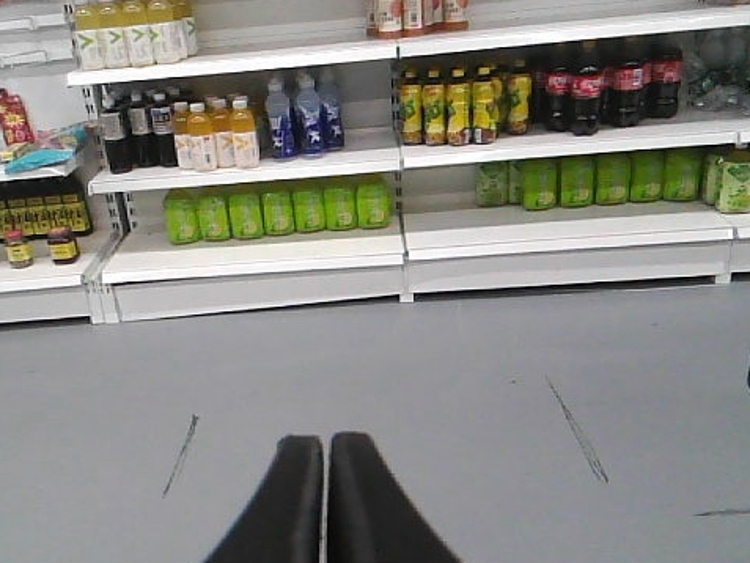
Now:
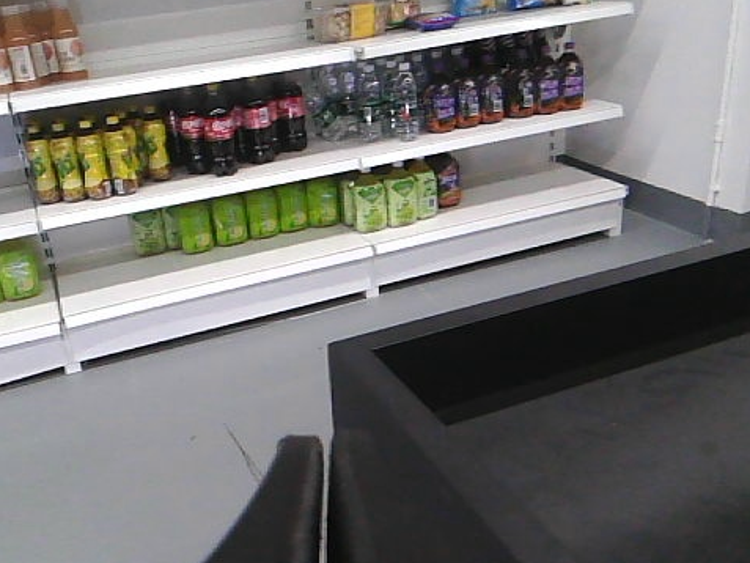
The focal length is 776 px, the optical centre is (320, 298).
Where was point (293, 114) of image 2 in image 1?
[668, 78]
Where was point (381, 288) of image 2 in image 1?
[734, 275]
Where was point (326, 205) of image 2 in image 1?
[685, 178]
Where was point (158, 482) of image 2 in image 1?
[473, 410]
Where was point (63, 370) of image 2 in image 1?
[398, 298]
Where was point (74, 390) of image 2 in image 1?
[405, 317]
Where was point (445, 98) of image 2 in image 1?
out of view
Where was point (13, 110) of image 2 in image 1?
[400, 55]
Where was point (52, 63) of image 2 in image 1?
[437, 13]
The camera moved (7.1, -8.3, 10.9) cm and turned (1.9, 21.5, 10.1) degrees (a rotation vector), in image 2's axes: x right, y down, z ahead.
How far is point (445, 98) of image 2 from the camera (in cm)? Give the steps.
Same point in image 1: out of view, so can't triangulate
Depth by eye ≈ 234.3 cm
